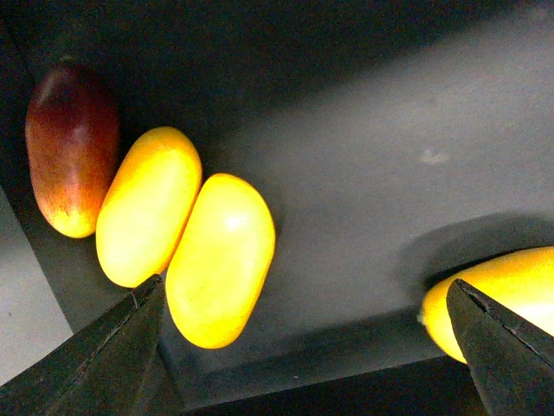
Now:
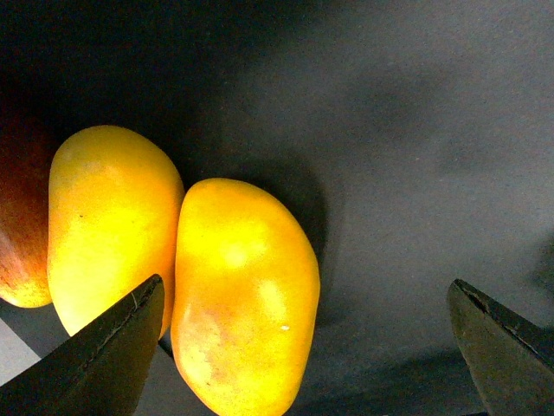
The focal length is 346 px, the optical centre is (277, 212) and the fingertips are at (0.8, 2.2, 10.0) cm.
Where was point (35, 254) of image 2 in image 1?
[91, 197]
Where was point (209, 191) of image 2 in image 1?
[223, 180]
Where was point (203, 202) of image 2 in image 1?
[219, 186]
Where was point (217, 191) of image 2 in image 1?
[229, 181]
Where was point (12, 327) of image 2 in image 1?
[34, 245]
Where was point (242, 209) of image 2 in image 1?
[240, 196]
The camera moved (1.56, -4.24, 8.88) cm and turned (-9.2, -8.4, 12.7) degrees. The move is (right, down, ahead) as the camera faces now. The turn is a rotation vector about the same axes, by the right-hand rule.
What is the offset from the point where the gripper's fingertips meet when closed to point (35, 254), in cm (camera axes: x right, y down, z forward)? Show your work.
Same point in image 1: (91, 197)
Lens distortion: small
With the camera's turn undone = (91, 197) rotated by (9.2, 8.4, -12.7) degrees = (145, 178)
Shift in x = 145 − 35 = 110 px
Pixels from centre = 145 − 277 = -132 px
Depth = (focal length × move right − pixels from centre × move ahead) ÷ shift = (346 × 1.56 − (-132) × 8.88) ÷ 110 = (539.76 − (-1172.16)) ÷ 110 = 1711.92 ÷ 110 = 15.6 cm
Right of the camera ≈ -11.1 cm
Down from the camera ≈ 1.9 cm
From the fingertips = (right, down, depth) − fingertips = (-11.1, 1.9, 15.6) − (0.8, 2.2, 10.0) = (-11.9, -0.3, 5.6) cm
Would closing now pinch that exact spot? no
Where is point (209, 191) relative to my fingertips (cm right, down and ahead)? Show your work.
Same point in image 1: (223, 180)
Lens distortion: small
With the camera's turn undone = (223, 180) rotated by (9.2, 8.4, -12.7) degrees = (261, 131)
Shift in y = 131 − 191 = -60 px
Pixels from centre = 131 − 212 = -81 px
Depth = (focal length × move down − pixels from centre × move ahead) ÷ shift = (346 × (-4.24) − (-81) × 8.88) ÷ (-60) = (-1467.04 − (-719.28)) ÷ (-60) = -747.76 ÷ (-60) = 12.5 cm
Right of the camera = (x − centre x) × depth ÷ focal length = (209 − 277) × 12.5 ÷ 346 = -2.5 cm
Down from the camera = (y − centre y) × depth ÷ focal length = (191 − 212) × 12.5 ÷ 346 = -0.8 cm
From the fingertips = (right, down, depth) − fingertips = (-2.5, -0.8, 12.5) − (0.8, 2.2, 10.0) = (-3.3, -3.0, 2.5) cm
Would closing now pinch that exact spot? no
